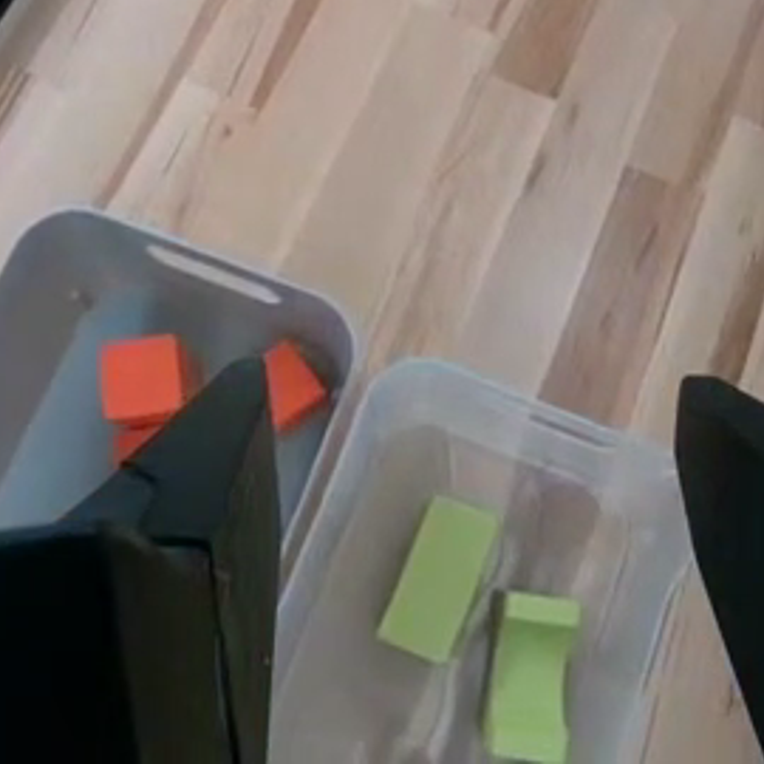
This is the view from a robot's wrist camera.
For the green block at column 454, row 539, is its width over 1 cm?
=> Yes.
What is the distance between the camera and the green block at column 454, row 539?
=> 38.6 cm.
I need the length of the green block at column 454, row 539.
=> 6.2 cm.
